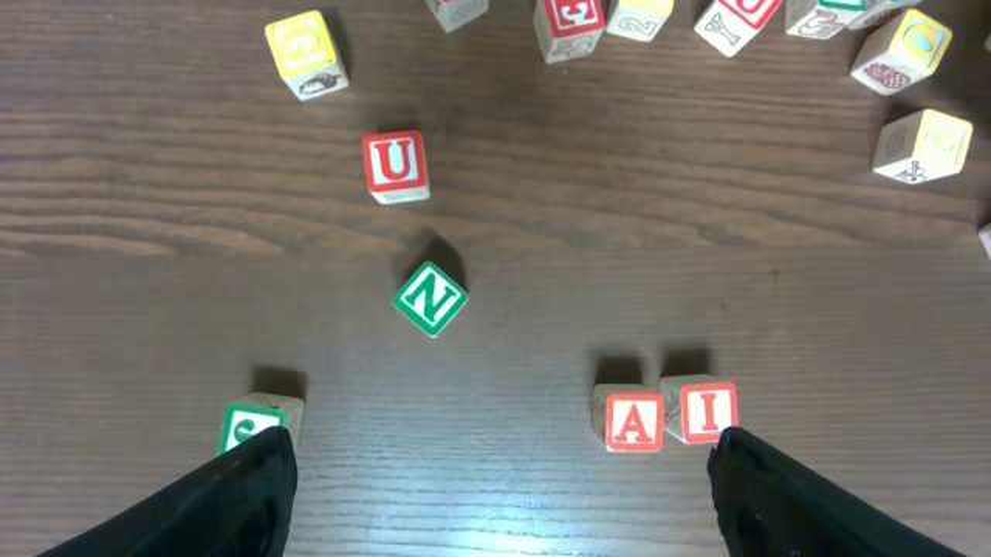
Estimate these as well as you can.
Would the yellow block located at <301, 44> be too far away for the gripper fingertips to reach if they can move at most 16 inches in a straight line? Answer in JSON.
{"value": false}
Is the cube located at <397, 178> out of reach for the gripper fingertips if they can only go 3 inches in a straight line? Answer in JSON.
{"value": true}
